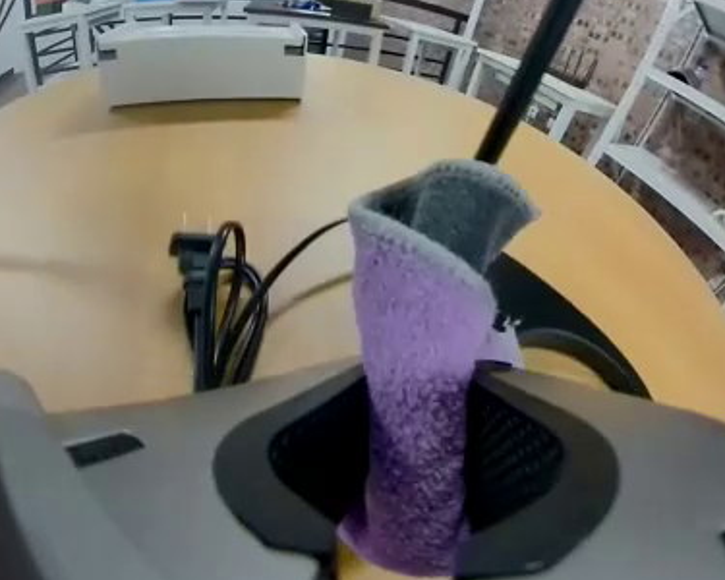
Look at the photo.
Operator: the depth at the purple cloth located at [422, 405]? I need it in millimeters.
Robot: 85 mm.
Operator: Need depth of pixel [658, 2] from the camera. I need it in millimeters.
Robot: 600 mm.
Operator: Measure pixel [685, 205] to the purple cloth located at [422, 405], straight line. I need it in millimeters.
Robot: 1494 mm.
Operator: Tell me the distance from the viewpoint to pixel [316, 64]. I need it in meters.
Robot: 0.444 m.
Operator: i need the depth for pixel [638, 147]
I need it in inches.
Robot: 42.7 in.
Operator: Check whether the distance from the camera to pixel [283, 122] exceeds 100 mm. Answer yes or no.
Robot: Yes.
